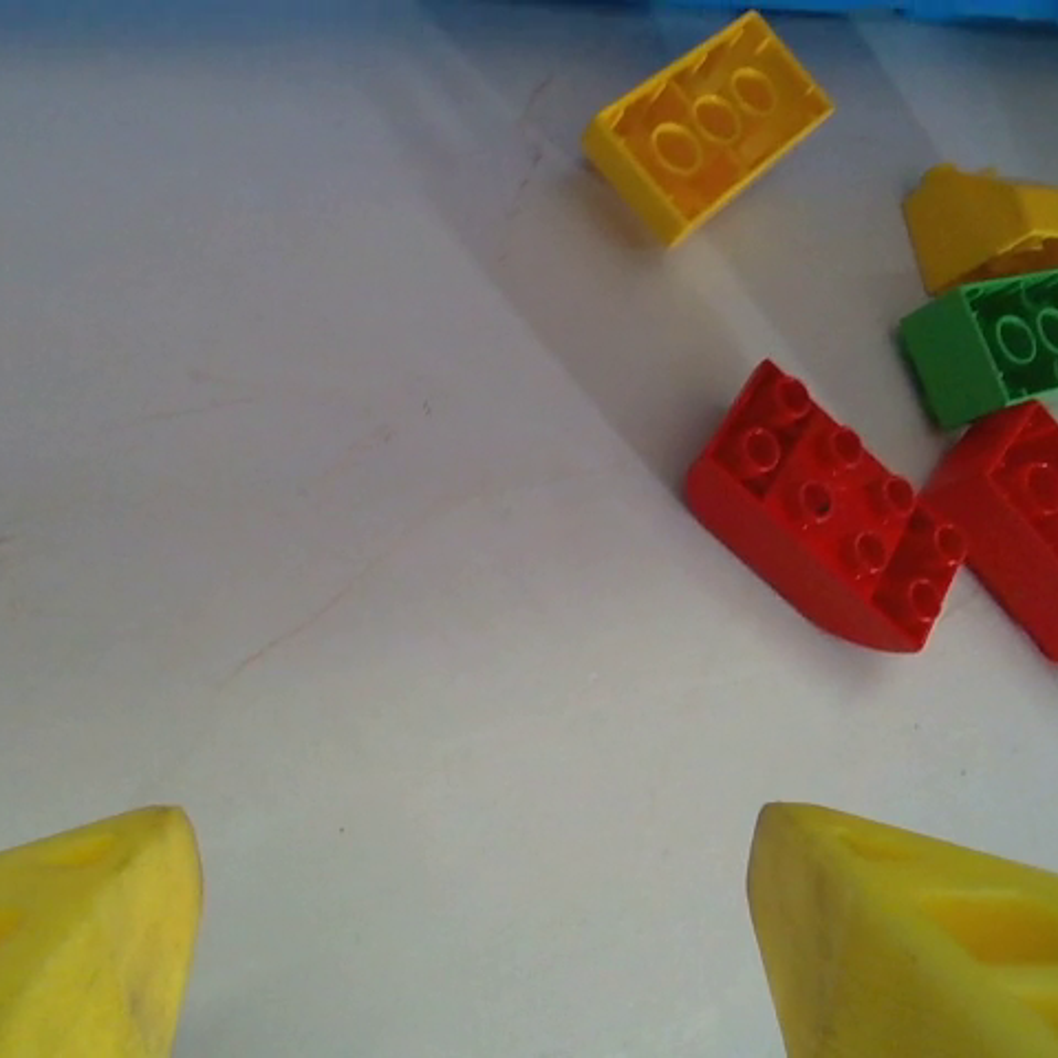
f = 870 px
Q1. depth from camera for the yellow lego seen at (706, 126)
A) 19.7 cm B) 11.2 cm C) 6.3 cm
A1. A) 19.7 cm

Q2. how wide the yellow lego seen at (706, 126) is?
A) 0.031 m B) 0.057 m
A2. A) 0.031 m

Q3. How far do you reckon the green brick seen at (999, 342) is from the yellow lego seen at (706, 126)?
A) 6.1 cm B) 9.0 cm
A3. B) 9.0 cm

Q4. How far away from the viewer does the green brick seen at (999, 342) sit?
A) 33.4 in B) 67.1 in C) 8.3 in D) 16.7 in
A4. C) 8.3 in

